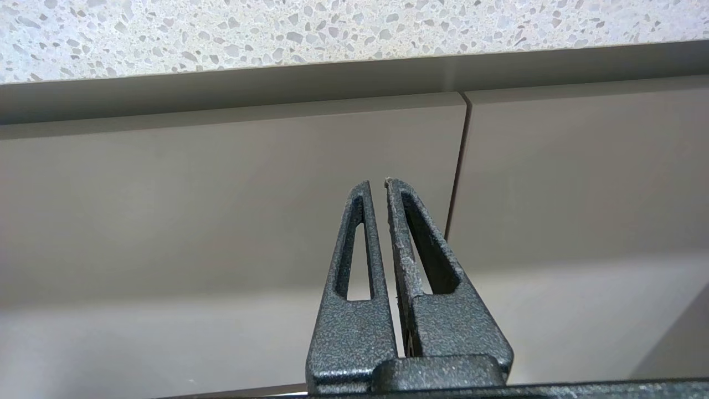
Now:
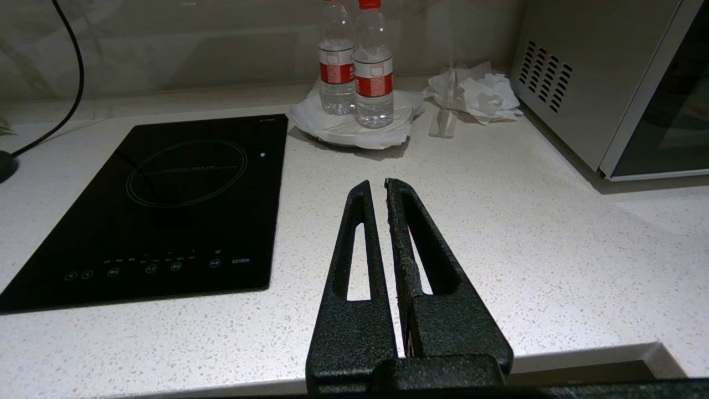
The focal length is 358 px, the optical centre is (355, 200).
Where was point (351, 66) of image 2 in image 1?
out of view
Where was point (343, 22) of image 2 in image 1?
out of view
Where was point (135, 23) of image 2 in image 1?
out of view
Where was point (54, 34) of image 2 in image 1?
out of view
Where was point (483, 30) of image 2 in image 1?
out of view
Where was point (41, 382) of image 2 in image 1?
out of view
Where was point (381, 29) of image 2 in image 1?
out of view
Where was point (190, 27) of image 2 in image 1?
out of view
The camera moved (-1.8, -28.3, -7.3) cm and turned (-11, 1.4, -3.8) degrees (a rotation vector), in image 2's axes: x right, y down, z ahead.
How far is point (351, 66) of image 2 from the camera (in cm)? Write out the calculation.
In image 1: out of view, so can't triangulate
Depth: about 62.6 cm
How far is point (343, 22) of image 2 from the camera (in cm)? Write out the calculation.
In image 1: out of view, so can't triangulate
Depth: about 59.1 cm
